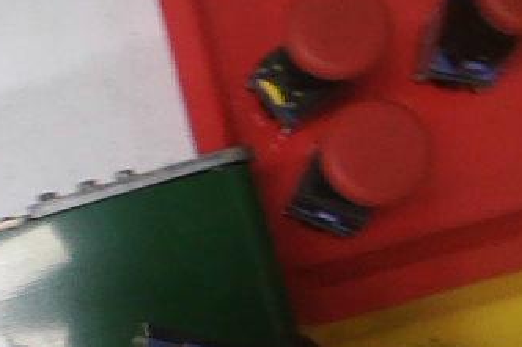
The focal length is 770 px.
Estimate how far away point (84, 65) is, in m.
0.349
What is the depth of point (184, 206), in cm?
26.5
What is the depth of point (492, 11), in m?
0.278
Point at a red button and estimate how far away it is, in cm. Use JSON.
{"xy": [340, 22], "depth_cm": 27.0}
